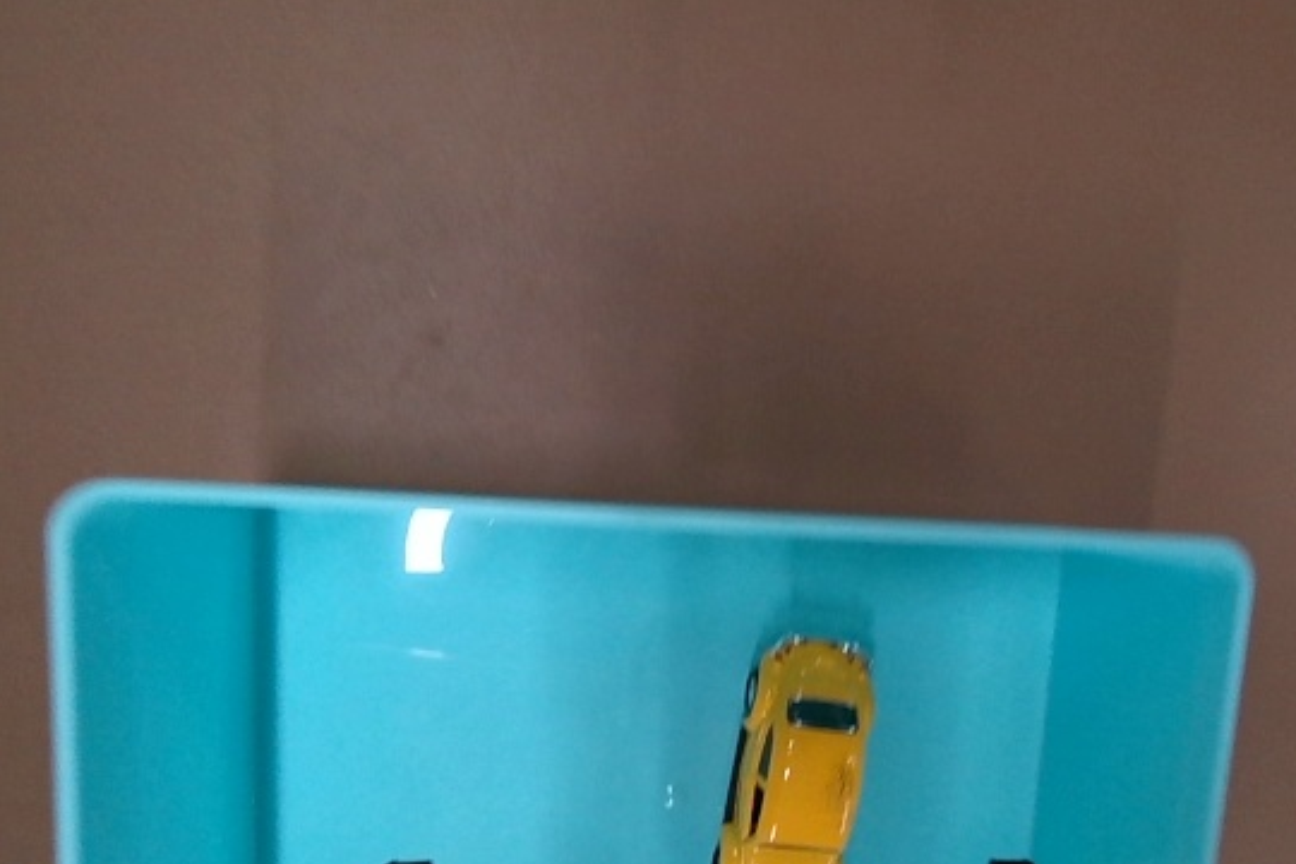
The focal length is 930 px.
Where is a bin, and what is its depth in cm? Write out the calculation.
Pixel: (166, 759)
Endpoints: (55, 775), (1218, 837)
Span in pixels = sqrt((1218 - 55)^2 + (837 - 775)^2) = 1165 px
Real span: about 32.6 cm
Distance from the camera = focal length * real span / span in pixels = 930 * 32.6 / 1165 = 26.0 cm
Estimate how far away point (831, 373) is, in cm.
34.6
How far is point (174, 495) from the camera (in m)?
0.22
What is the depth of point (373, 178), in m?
0.31
